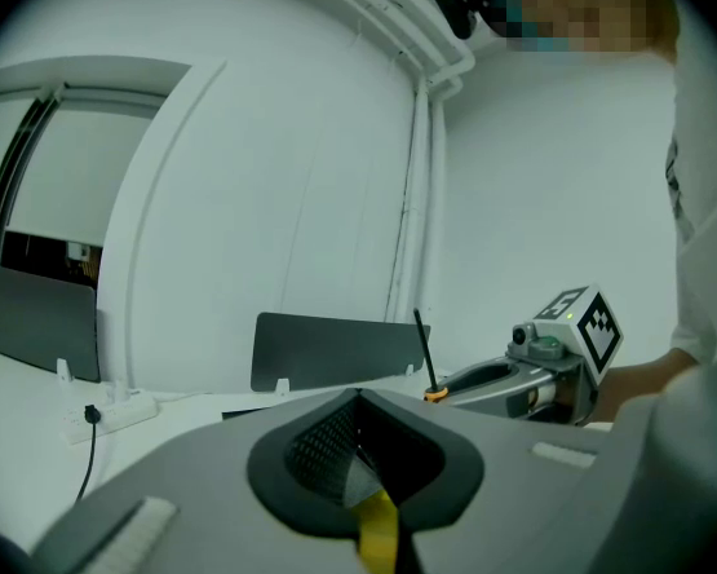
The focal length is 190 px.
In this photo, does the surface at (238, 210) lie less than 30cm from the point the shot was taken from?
No.
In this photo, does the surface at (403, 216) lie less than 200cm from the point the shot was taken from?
Yes.
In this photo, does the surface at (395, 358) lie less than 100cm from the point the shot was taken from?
Yes.
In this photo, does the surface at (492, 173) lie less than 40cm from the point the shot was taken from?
No.
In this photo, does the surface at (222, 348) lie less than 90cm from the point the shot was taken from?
Yes.
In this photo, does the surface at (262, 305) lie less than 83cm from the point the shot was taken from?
Yes.
